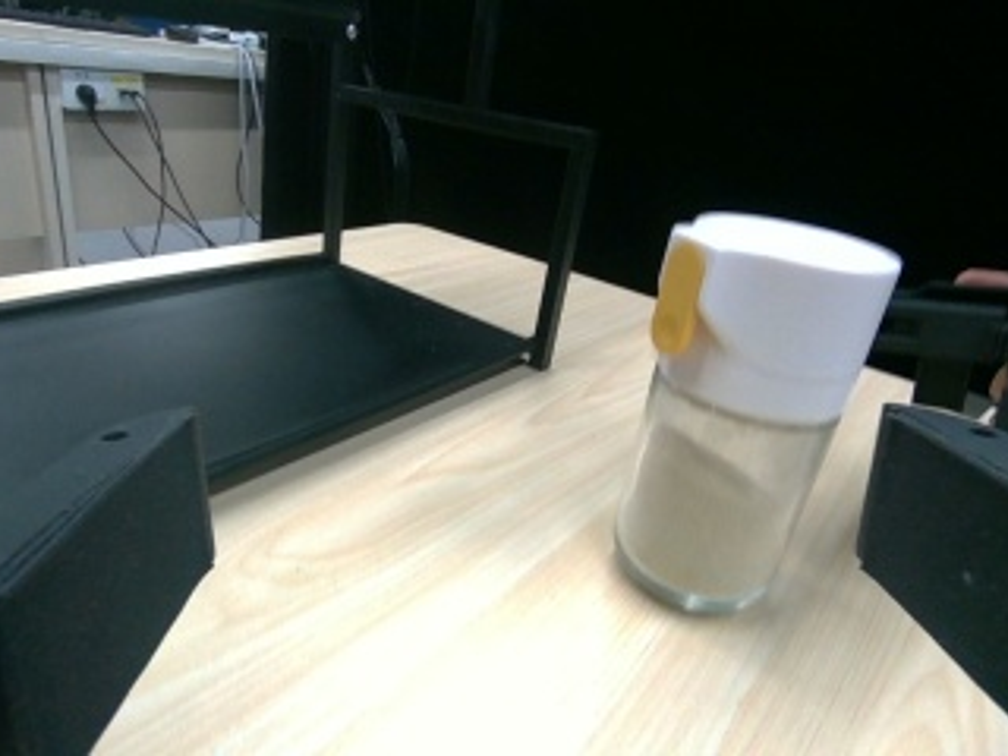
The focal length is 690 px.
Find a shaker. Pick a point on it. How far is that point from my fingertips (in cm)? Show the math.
Where the fingertips would meet: at (537, 424), depth ≈ 11.4 cm
Shaker: at (744, 411), depth ≈ 19.2 cm
Forward = object depth − fingertip depth = 19.2 − 11.4 = 7.8 cm
Right of the fingertips ≈ 6.5 cm
Down from the fingertips ≈ 0.2 cm
Distance = √(forward² + right² + down²) = √(7.8² + 6.5² + 0.2²) = 10.2 cm
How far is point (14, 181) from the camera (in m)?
1.33
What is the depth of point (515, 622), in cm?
21.6
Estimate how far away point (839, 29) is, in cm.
86.8
